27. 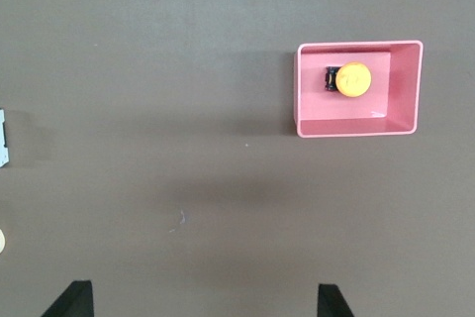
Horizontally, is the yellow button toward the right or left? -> Right
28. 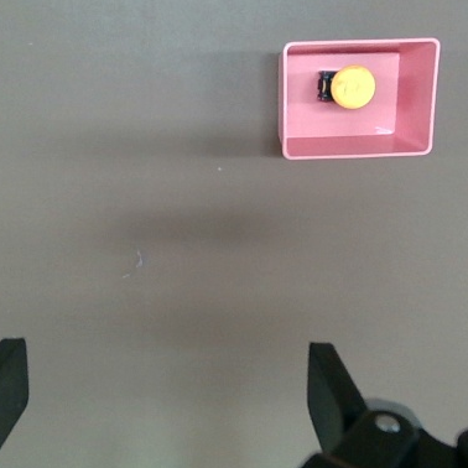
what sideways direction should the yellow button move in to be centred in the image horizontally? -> Left
